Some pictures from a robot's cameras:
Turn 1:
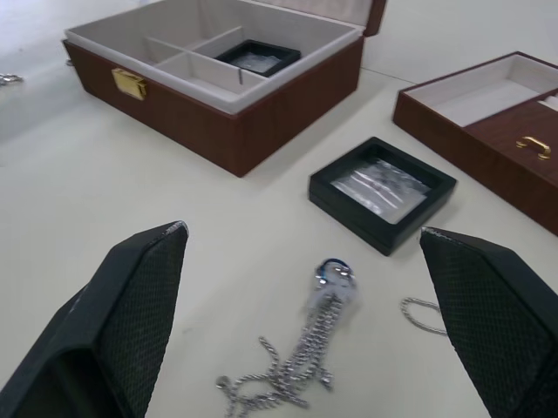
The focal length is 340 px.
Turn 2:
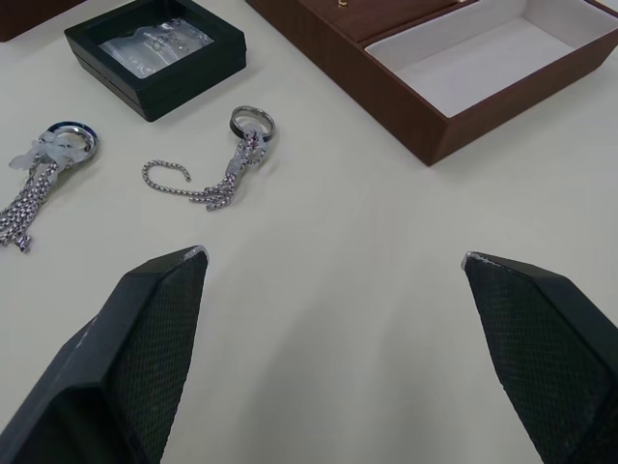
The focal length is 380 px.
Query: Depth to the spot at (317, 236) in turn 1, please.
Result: About 21.1 centimetres from the camera.
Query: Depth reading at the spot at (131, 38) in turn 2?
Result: Estimated at 20.7 centimetres.
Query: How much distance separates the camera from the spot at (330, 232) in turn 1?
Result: It's roughly 21.4 centimetres from the lens.
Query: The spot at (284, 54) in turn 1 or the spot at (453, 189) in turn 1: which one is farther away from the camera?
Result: The spot at (284, 54) in turn 1 sits farther back.
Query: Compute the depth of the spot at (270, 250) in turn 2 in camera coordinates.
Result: 15.2 centimetres, roughly.
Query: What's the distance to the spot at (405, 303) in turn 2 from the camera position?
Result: It's 14.1 centimetres away.
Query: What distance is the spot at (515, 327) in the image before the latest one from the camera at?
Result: Roughly 6.4 centimetres.
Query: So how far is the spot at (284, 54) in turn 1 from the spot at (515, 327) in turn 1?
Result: Straight line: 34.1 centimetres.
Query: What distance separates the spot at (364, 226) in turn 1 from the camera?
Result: 20.3 centimetres from the camera.
